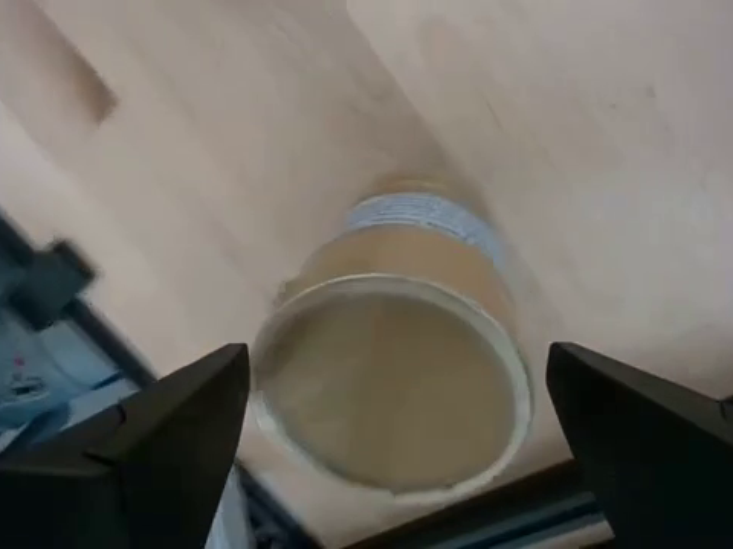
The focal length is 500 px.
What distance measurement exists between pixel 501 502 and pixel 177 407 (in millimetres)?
214

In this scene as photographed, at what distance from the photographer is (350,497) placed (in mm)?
267

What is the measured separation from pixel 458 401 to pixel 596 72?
0.127 m

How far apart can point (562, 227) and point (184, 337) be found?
17.9cm

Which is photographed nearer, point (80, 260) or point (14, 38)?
point (14, 38)

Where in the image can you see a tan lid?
(393, 382)

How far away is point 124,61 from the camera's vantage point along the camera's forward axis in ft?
0.622

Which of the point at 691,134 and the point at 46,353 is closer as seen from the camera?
the point at 691,134

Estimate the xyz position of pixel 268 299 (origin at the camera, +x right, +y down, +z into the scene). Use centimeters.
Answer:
(-4.5, 1.2, 22.4)

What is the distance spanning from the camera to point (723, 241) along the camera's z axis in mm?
182

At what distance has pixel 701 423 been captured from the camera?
0.224ft

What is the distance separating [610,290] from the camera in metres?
0.196

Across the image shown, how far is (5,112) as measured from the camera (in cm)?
20.6

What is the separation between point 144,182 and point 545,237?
0.551 ft

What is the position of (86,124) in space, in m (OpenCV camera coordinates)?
(-0.118, -0.064, 0.203)

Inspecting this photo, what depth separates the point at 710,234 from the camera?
0.596 ft

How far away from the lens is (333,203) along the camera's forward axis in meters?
0.200

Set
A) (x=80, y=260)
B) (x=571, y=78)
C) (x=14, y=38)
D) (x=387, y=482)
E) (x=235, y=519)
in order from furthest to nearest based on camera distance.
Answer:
(x=235, y=519), (x=80, y=260), (x=14, y=38), (x=571, y=78), (x=387, y=482)
